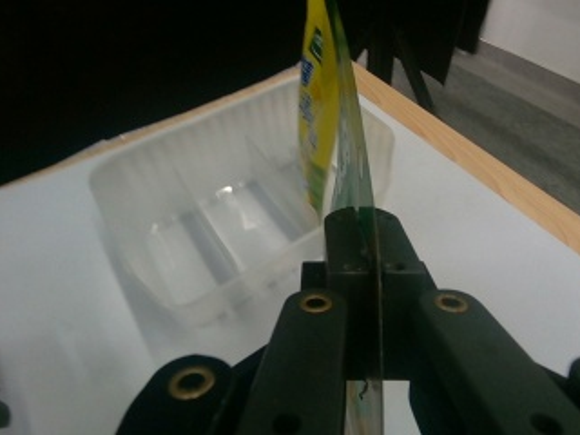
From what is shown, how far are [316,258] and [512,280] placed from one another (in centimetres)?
17.5

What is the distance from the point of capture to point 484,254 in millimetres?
349

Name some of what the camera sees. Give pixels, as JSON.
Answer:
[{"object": "clear tray", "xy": [212, 225]}, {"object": "pouch", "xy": [352, 171]}]

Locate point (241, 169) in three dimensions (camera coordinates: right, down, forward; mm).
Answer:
(-50, -51, 423)

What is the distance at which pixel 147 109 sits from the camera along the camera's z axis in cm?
138.6

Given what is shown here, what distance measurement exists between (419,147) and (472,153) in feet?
0.233

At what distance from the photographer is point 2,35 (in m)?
1.024

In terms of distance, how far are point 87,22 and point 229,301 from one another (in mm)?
1092

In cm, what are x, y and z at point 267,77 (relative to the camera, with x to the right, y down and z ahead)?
(-8.7, -55.6, 157.0)

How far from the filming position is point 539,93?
151.9cm

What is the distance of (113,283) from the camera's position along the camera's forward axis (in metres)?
0.375

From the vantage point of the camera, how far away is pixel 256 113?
0.394 meters

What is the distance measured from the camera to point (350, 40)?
1.531 meters

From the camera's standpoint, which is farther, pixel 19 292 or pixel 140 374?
pixel 19 292

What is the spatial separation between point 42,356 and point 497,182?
0.470m

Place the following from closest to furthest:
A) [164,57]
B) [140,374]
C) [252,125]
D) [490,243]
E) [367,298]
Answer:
1. [367,298]
2. [140,374]
3. [490,243]
4. [252,125]
5. [164,57]

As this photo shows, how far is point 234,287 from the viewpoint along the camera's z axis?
0.312 metres

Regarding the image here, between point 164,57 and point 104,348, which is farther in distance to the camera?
point 164,57
